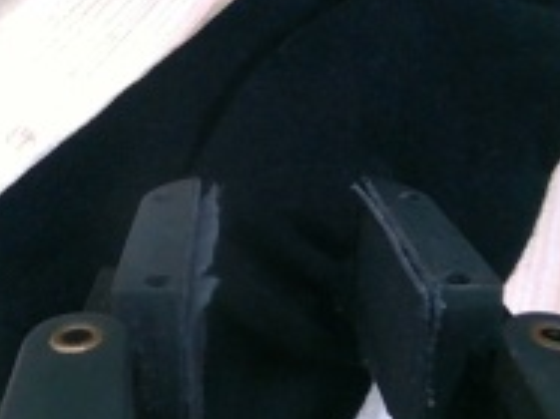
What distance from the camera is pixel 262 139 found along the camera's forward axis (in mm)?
137

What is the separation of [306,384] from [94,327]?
47 mm

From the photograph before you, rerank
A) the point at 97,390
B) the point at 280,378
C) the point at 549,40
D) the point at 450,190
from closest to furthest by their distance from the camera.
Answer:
the point at 97,390 < the point at 280,378 < the point at 450,190 < the point at 549,40

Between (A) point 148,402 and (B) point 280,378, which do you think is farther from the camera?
(B) point 280,378

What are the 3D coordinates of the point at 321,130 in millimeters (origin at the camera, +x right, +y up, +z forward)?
(9, 18, 146)

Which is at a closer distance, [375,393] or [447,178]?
[375,393]

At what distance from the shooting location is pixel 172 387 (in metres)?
0.071

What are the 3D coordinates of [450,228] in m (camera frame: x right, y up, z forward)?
(0.022, -0.003, 0.089)

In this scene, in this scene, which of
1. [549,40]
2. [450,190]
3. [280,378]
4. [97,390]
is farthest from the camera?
[549,40]

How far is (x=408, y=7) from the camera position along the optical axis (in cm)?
17.7

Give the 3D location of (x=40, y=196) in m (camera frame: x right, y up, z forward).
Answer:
(-0.040, 0.002, 0.106)

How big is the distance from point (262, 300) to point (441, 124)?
0.080m

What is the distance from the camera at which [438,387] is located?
0.076 metres

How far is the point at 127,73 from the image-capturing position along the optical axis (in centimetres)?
14.9

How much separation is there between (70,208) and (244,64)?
0.068 m

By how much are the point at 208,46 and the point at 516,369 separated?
4.53 inches

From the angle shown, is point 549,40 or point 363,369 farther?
point 549,40

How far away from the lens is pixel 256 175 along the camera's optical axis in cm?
12.9

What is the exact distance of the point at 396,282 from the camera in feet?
0.277

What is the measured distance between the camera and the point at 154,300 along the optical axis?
0.070m

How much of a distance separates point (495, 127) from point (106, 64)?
3.88 inches

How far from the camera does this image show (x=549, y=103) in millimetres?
177
